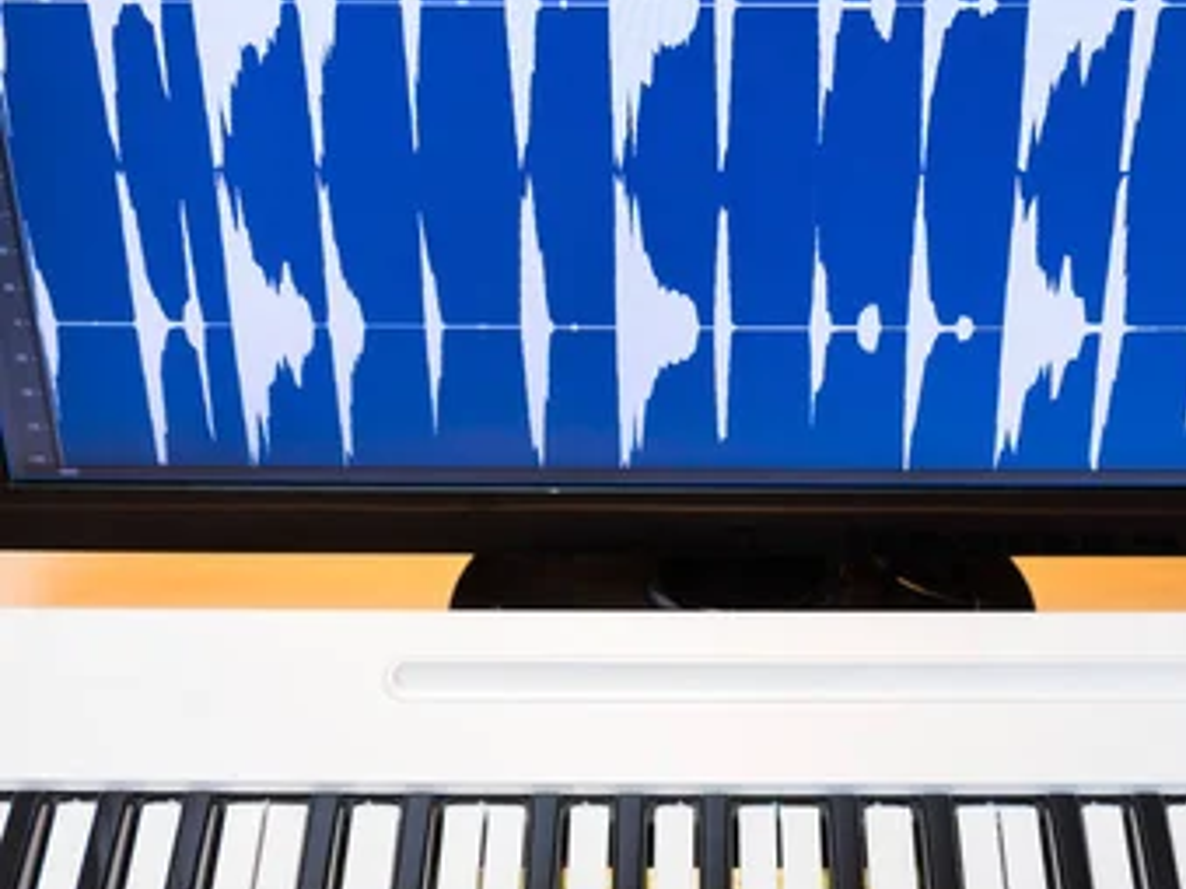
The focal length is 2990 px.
- the monitor stand range from camera: 40.2 inches
